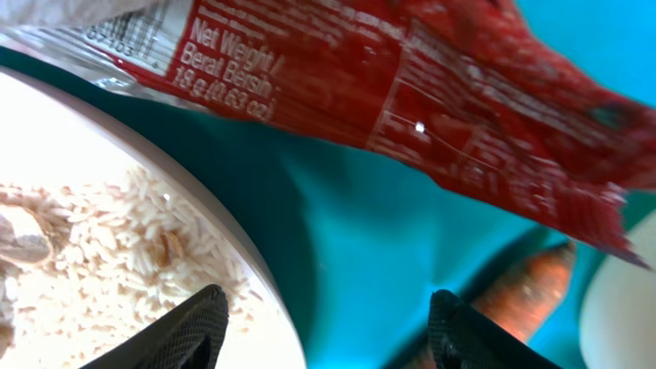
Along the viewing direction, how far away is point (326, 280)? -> That's 4.1 inches.
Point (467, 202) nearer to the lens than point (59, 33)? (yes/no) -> No
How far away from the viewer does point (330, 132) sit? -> Close to 2.7 inches.
